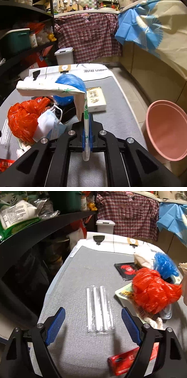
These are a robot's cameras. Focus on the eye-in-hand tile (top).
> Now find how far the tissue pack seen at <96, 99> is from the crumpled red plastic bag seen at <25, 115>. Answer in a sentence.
The crumpled red plastic bag seen at <25, 115> and the tissue pack seen at <96, 99> are 16.0 cm apart.
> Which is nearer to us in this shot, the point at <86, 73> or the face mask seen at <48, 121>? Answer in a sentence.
Between the point at <86, 73> and the face mask seen at <48, 121>, the one that comes first in depth is the face mask seen at <48, 121>.
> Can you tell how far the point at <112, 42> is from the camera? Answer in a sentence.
The estimated depth of the point at <112, 42> from the camera is 95.7 cm.
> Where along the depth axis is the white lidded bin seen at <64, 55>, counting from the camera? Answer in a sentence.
The white lidded bin seen at <64, 55> appears at a camera distance of 83.2 cm.
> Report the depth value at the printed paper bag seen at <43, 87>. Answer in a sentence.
The printed paper bag seen at <43, 87> has a depth from the camera of 7.1 cm.
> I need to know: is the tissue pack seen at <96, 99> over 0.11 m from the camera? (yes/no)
Yes.
